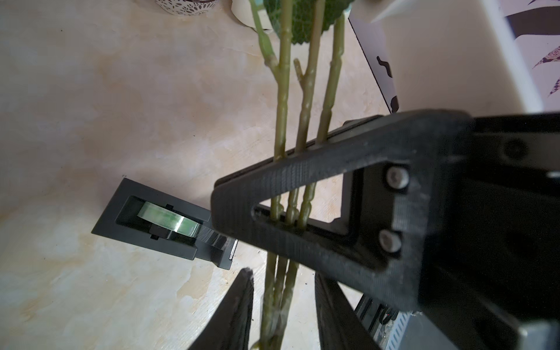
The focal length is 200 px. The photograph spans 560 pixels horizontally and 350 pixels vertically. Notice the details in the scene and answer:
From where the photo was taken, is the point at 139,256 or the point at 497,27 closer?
the point at 497,27

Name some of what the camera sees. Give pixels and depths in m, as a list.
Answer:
- tape (169, 222): 0.158 m

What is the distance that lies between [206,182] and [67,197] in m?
0.123

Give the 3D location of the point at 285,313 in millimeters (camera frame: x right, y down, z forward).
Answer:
(2, 59, 85)

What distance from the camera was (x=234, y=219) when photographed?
69 millimetres

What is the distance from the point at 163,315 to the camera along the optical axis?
0.202 metres

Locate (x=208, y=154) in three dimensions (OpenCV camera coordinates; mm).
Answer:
(-95, -17, 254)

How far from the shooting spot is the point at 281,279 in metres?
0.081

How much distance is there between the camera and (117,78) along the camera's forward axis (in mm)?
216

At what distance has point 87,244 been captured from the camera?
0.181m

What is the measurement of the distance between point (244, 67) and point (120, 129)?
0.185 m

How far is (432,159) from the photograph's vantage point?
0.061 m

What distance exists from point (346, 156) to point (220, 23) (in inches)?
12.89

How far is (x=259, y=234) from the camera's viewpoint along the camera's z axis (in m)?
0.069

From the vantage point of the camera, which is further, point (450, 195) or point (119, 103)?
point (119, 103)

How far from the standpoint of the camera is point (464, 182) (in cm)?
6.3

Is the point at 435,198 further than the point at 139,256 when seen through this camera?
No

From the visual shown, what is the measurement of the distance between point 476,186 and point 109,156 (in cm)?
27.6
